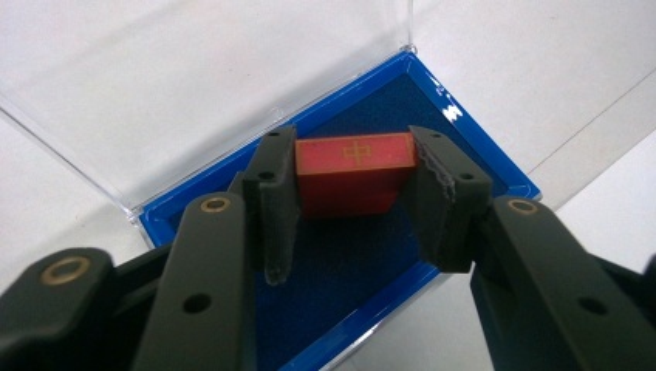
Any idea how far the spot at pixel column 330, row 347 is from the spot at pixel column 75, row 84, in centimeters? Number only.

16.4

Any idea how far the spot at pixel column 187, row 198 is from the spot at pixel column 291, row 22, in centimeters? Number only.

10.7

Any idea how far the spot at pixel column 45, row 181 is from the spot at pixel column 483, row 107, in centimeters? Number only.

19.9

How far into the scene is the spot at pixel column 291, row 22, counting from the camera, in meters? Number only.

0.173

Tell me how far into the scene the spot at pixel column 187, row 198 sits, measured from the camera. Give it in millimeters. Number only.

126

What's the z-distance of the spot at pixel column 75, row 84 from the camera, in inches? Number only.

6.2

